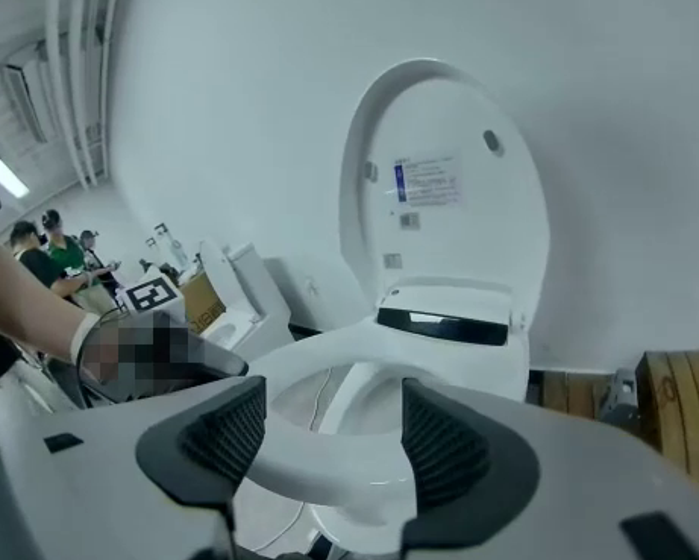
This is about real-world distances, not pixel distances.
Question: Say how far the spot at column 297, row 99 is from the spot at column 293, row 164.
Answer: Straight line: 21.0 centimeters.

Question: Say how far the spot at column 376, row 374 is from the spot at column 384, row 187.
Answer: Straight line: 44.5 centimeters.

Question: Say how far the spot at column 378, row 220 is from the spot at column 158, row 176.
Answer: Straight line: 183.3 centimeters.

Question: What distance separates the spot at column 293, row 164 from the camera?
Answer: 69.3 centimeters.

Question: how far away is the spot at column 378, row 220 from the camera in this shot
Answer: 56.1 centimeters from the camera.

